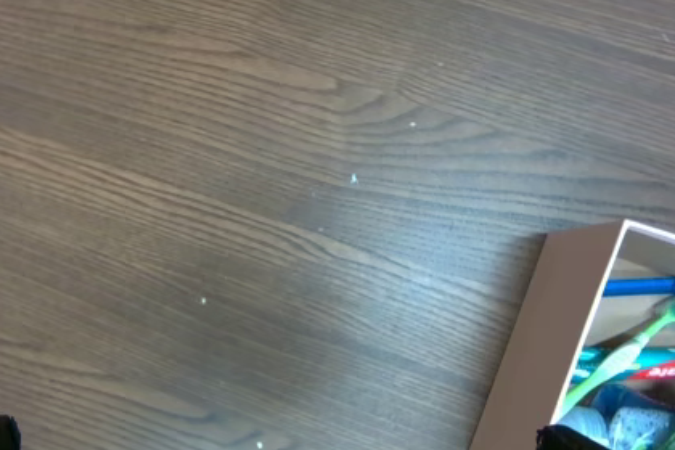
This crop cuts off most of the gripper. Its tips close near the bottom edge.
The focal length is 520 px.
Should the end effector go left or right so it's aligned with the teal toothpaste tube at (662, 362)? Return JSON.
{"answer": "right"}
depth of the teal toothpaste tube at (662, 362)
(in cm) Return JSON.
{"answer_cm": 37.6}
